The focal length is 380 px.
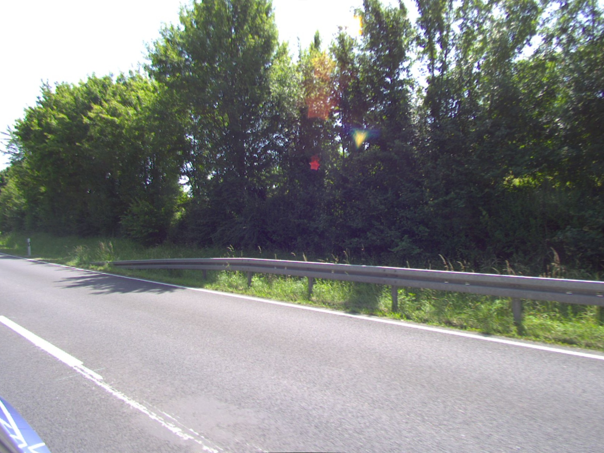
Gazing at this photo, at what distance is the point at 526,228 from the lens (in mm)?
8678

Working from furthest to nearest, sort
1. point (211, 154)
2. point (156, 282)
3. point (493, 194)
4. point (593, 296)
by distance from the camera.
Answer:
point (211, 154), point (156, 282), point (493, 194), point (593, 296)

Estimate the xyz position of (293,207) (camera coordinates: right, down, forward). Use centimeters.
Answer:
(-30, -70, 1443)

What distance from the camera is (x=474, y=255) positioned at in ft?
32.0

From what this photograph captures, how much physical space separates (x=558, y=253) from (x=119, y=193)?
2518 centimetres

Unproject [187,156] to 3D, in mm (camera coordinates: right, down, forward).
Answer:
(-5826, -3480, 19314)

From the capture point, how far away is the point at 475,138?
9375 millimetres

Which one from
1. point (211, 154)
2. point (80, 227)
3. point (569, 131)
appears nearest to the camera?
point (569, 131)

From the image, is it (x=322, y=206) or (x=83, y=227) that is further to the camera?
(x=83, y=227)

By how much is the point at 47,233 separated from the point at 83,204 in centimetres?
1130

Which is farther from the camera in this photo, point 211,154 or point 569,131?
point 211,154

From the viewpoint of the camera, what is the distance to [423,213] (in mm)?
9903

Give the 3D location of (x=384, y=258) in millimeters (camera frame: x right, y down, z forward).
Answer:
(2442, 918, 11137)

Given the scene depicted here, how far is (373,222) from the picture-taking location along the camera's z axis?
37.5 ft

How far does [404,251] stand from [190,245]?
38.1 feet

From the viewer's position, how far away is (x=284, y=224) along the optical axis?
14795mm

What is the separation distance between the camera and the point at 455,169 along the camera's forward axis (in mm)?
9737

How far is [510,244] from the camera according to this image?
30.8 feet

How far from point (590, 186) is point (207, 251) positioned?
13.5 meters

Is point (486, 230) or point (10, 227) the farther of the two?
point (10, 227)

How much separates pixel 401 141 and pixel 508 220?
10.9 ft

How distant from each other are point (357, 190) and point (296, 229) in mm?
3167

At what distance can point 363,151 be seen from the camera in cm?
1200
